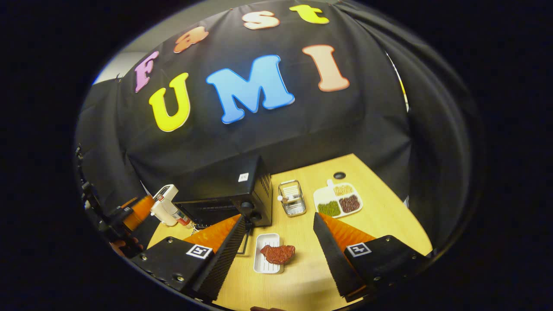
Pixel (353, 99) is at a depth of 52.8 centimeters.
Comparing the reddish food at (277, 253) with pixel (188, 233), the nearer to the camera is the reddish food at (277, 253).
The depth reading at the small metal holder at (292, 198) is 48.0 centimeters.
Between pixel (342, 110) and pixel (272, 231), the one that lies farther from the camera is pixel (342, 110).
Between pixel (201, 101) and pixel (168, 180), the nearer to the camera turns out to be pixel (201, 101).
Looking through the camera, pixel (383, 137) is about 55.5 centimeters away.
